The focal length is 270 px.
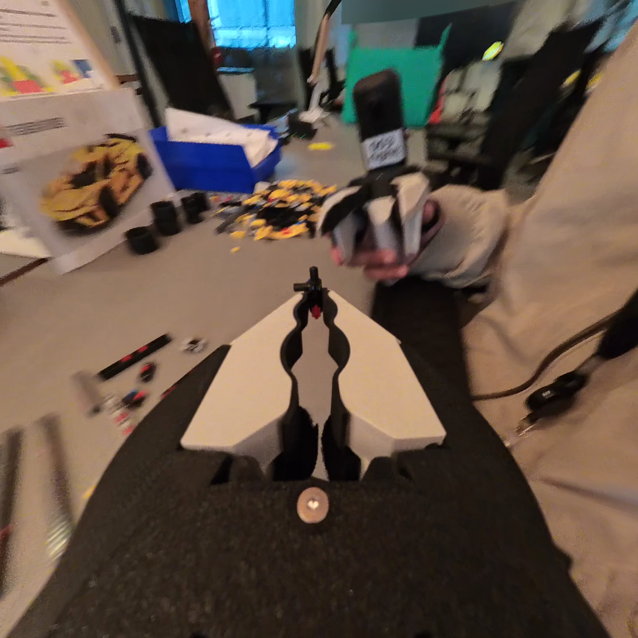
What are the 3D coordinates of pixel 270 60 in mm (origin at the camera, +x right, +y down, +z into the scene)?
(-892, -4726, 4903)

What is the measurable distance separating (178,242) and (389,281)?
35.9cm

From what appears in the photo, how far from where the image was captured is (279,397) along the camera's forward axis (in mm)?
75

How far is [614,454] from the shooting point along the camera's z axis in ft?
0.527

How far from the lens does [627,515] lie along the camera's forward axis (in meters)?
0.153

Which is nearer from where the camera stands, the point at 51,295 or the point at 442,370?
the point at 442,370

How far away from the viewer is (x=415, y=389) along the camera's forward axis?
78 mm

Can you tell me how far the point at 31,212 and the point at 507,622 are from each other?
1.727 feet

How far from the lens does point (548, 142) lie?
283.5 centimetres

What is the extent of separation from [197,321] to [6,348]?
0.197 m

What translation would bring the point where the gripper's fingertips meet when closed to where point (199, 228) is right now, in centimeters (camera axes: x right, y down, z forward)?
(-22.3, -15.3, 34.6)

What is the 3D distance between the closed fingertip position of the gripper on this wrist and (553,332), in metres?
0.217

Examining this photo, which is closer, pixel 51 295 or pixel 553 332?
pixel 553 332

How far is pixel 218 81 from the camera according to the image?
1.424m

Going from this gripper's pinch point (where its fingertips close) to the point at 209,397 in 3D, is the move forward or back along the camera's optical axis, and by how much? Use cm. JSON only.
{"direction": "back", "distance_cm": 7.7}

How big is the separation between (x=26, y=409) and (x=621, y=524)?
0.445 metres

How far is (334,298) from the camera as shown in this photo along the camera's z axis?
0.123 meters

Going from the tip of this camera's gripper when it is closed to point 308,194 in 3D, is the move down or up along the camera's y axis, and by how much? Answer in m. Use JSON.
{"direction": "up", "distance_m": 0.234}

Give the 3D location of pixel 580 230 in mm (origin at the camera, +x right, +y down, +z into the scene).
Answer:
(208, -70, 212)

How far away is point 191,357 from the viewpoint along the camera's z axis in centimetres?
28.3

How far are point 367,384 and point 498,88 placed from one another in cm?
410.7

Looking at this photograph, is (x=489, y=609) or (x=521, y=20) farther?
(x=521, y=20)

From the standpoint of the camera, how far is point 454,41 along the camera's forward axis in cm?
379.5

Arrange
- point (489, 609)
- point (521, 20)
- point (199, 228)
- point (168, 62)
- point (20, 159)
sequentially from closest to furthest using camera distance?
point (489, 609), point (20, 159), point (199, 228), point (168, 62), point (521, 20)

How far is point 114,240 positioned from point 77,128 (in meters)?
0.153

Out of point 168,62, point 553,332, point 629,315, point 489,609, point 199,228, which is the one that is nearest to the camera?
point 489,609

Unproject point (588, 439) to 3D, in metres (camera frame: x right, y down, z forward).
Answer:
(0.178, 0.080, 0.177)
